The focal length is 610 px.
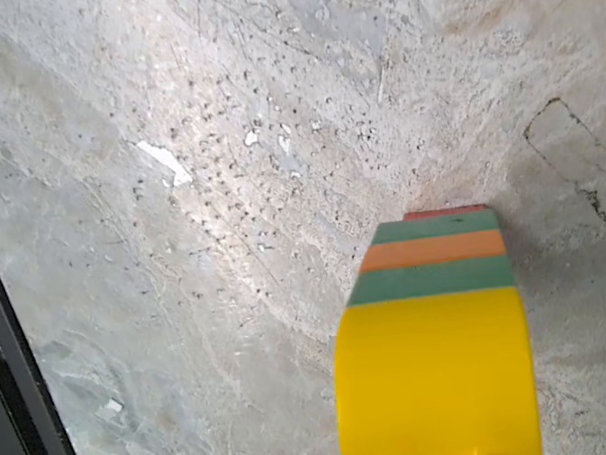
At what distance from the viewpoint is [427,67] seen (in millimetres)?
225

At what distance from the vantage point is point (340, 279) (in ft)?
0.828

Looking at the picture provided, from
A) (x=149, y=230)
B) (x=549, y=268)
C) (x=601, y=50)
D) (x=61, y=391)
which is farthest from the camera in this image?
(x=61, y=391)

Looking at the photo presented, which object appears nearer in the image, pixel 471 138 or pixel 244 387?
pixel 471 138

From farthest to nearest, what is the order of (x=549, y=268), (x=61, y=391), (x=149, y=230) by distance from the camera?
(x=61, y=391) > (x=149, y=230) > (x=549, y=268)

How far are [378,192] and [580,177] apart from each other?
79 mm

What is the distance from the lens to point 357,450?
0.095 m

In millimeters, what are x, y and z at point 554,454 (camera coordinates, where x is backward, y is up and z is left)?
(-249, -95, -113)

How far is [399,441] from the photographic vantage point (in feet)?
0.307

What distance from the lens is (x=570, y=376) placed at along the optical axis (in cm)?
24.0

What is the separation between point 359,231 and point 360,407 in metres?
0.152

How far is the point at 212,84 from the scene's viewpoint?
245 millimetres

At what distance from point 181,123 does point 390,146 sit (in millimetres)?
81

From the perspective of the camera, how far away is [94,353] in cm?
28.5

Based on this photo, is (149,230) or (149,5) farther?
(149,230)

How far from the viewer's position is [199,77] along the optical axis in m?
0.246

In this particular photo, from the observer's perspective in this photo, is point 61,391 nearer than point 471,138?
No

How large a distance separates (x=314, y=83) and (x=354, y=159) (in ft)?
0.097

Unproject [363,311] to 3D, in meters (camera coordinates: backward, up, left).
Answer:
(-0.107, -0.014, -0.012)

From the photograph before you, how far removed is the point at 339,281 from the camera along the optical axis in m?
0.253

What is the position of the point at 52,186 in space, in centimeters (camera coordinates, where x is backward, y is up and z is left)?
(-27.0, 1.4, 9.5)

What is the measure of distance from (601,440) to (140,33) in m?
0.243

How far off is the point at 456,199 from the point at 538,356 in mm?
73
